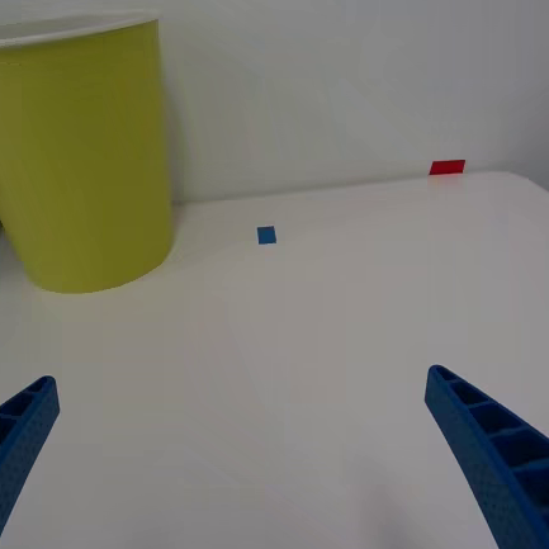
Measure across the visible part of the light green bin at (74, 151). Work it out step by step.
Actual size ≈ 28.0 cm
Edges: (46, 23), (71, 293)
Size in pixels = sqrt((71 - 46)^2 + (293 - 23)^2) = 271 px
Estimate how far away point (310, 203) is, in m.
0.603
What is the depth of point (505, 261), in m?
0.459
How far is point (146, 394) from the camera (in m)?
0.352
